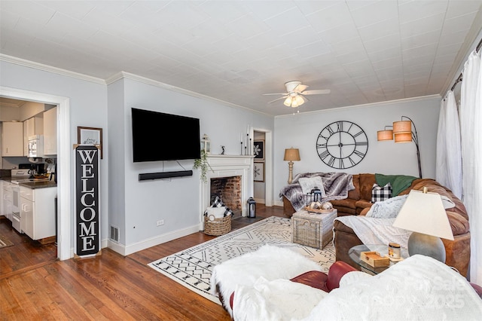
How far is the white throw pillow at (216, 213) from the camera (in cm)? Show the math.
Edge pixels: (205, 212), (226, 210)
True span ~ 35.1 cm
Span in the image = sqrt((226 - 205)**2 + (212 - 210)**2) = 21 px
Focal length ~ 240 px
Distance from the camera = focal length * true span / span in the image = 240 * 35.1 / 21 = 401.1 cm
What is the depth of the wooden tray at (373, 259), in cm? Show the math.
Edge pixels: (360, 253), (389, 266)
True span ~ 23.3 cm
Span in the image = sqrt((389 - 360)**2 + (266 - 253)**2) = 32 px
Distance from the camera = focal length * true span / span in the image = 240 * 23.3 / 32 = 174.8 cm
